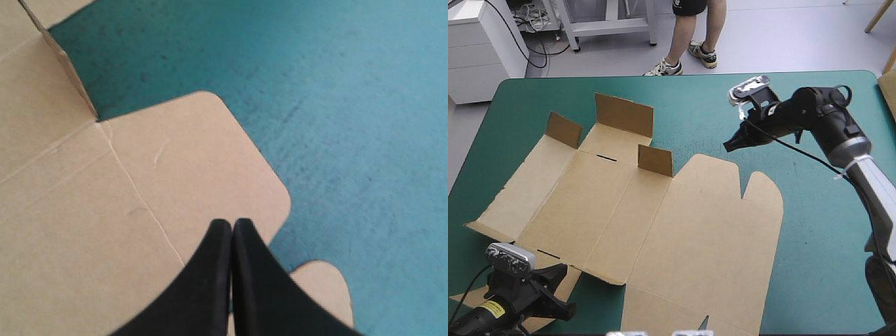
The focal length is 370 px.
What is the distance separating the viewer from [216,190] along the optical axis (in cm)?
30.6

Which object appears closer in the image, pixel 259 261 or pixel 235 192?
pixel 259 261

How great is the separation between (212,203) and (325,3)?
0.203 metres

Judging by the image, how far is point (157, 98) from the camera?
1.056 ft

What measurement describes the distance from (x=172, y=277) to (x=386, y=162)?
192 millimetres

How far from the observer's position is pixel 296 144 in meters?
0.309

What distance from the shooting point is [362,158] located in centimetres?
30.4

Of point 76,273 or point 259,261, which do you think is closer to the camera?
point 259,261

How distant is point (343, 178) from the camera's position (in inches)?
11.90

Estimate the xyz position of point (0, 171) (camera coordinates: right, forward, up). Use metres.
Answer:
(-0.186, 0.318, -0.003)

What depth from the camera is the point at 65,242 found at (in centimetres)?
30.5

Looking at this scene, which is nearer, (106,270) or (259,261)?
(259,261)

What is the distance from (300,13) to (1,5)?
0.275m

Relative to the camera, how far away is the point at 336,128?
1.014ft

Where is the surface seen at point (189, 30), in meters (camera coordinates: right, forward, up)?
(-0.031, 0.330, 0.123)

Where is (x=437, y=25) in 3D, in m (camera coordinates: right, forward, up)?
(0.183, 0.318, 0.123)

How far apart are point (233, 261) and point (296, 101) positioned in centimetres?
23.8

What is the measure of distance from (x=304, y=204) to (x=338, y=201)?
1.03 inches

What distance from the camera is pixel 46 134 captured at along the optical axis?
0.322m

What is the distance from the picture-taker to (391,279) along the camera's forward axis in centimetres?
28.8
